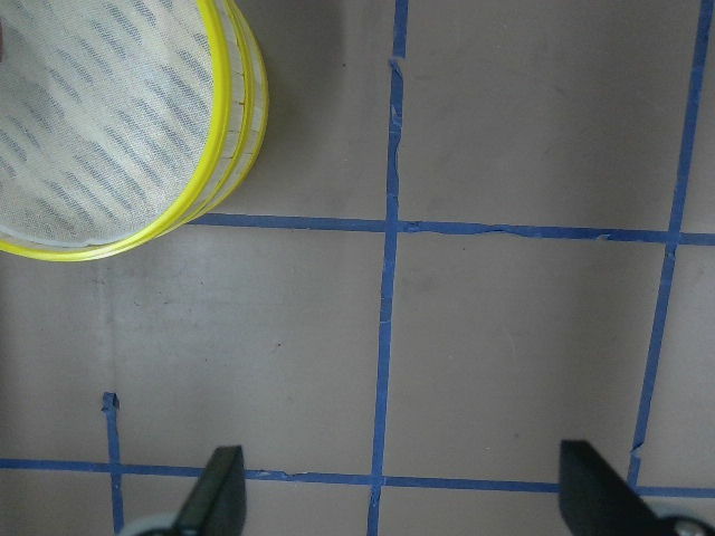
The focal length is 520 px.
From where the picture was taken, point [75, 383] is about 18.5in away.
From the lens, point [555, 355] is about 18.0in away.
From the viewpoint of this photo, point [588, 409] is 18.4in away.
